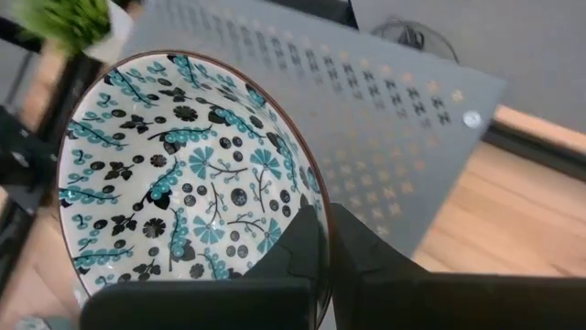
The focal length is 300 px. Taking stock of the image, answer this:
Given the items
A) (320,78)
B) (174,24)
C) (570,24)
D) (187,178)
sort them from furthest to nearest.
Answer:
(570,24) > (174,24) > (320,78) > (187,178)

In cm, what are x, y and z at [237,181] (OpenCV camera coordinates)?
(-2.7, 0.8, 15.1)

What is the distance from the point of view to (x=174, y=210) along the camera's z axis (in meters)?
0.16

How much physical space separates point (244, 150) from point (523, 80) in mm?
1187

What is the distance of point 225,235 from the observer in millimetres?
154

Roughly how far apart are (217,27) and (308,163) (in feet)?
0.70

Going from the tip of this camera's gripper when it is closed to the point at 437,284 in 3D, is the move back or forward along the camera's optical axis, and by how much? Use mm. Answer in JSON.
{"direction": "back", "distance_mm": 72}

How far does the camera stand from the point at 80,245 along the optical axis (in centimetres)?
13.2

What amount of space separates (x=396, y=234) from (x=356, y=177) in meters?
0.04

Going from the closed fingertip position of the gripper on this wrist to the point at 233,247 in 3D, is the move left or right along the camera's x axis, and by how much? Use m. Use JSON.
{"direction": "left", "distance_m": 0.039}

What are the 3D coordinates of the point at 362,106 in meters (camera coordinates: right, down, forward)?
(0.049, -0.041, 0.205)

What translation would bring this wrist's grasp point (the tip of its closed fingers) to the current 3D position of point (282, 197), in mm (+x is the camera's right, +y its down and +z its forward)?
(-14, -4, 29)

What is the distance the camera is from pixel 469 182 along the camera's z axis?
31.0 cm

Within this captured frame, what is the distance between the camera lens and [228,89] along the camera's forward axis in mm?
116

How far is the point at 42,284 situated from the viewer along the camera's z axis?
21.06 inches

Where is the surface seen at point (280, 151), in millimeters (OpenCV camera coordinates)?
(-4, -7, 129)

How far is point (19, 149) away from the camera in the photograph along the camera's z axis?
52.7 centimetres

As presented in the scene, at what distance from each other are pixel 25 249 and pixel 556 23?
1.56m

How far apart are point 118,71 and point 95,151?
0.04 metres

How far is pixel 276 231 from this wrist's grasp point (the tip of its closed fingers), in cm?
4.0

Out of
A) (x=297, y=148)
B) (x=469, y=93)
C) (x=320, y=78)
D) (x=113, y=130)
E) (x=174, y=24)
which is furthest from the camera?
(x=174, y=24)

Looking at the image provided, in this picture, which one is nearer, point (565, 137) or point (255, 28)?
point (255, 28)

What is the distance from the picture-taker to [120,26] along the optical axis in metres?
0.44

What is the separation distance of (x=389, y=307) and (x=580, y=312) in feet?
0.08

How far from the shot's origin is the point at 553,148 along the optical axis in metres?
0.28

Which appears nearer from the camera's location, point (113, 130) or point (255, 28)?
point (113, 130)

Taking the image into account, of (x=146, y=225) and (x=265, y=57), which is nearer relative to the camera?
(x=146, y=225)
